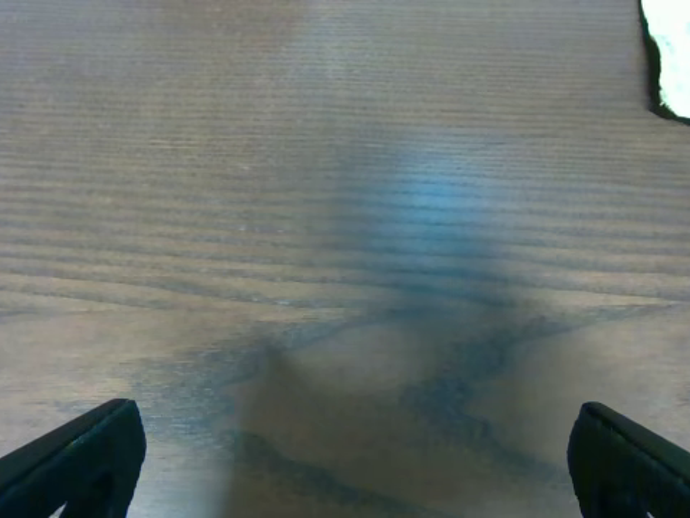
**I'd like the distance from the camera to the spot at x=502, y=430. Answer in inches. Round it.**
6 inches

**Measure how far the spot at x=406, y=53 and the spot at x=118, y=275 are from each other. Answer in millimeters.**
172 millimeters

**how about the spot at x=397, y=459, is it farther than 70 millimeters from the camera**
yes

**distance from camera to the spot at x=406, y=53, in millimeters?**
238 millimeters

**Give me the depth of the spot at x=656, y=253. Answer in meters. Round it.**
0.19 meters

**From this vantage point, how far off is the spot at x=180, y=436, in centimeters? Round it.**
16 centimeters

